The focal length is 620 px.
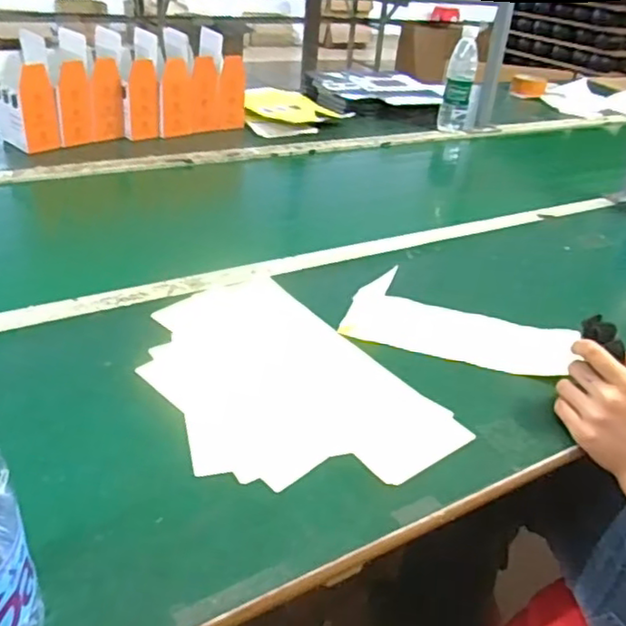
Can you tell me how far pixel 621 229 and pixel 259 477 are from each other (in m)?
0.931

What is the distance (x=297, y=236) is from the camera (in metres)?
1.549

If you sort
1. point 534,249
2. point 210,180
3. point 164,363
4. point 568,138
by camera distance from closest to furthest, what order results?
point 164,363, point 534,249, point 210,180, point 568,138

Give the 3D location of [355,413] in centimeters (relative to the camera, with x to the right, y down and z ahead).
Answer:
(4.0, 9.6, 59.5)

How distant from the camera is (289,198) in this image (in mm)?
1487

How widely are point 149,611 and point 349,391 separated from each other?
28.3 centimetres

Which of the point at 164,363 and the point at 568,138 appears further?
the point at 568,138

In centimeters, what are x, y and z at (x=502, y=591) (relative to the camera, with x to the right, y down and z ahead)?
(31.7, 46.8, 104.3)

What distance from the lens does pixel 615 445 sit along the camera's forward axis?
56.7 cm

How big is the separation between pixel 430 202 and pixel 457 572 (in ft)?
2.926

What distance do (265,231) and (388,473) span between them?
3.418 ft

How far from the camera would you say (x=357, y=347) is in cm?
68.6

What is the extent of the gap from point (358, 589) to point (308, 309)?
2.313ft

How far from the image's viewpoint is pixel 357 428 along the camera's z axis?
1.889 feet

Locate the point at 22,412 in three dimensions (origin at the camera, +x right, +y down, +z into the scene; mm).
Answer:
(-255, 87, 546)

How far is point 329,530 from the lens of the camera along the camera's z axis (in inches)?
18.62

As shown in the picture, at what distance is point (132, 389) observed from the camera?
1.960 feet

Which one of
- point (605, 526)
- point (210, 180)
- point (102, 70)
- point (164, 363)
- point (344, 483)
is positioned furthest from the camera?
point (210, 180)

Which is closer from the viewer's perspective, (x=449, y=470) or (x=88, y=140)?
(x=449, y=470)

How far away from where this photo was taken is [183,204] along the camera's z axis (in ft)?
4.454

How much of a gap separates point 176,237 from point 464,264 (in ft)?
2.388

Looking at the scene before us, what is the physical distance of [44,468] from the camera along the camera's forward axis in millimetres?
500

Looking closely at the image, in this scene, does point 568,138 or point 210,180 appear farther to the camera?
point 568,138
